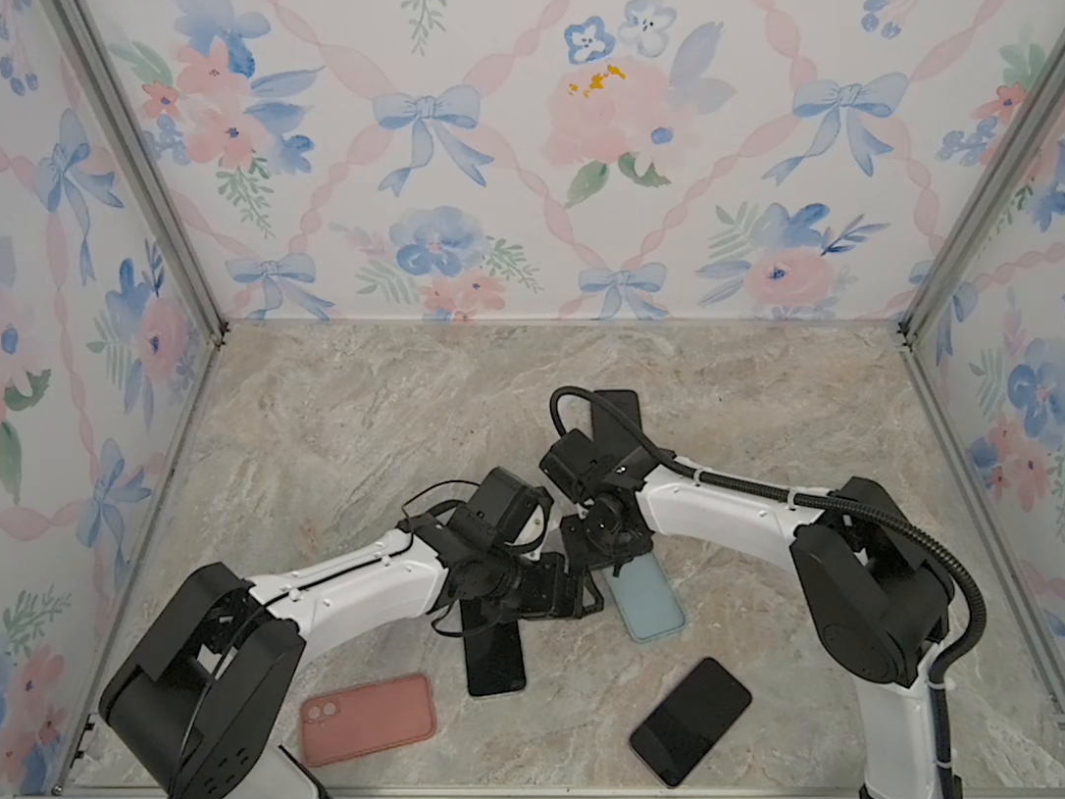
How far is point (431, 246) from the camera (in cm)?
115.8
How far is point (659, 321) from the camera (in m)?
1.26
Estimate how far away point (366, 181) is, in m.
1.06
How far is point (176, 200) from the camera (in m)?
1.08
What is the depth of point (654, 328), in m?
1.24
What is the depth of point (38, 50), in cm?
83.0
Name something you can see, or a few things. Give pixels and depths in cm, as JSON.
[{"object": "pink phone case", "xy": [392, 712], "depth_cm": 85.4}]
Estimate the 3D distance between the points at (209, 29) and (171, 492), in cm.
62.2
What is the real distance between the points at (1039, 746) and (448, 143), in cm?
103.2
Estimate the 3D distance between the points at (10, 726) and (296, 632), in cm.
52.9
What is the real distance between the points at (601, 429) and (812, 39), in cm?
57.9
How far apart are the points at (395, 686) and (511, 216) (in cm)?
67.8
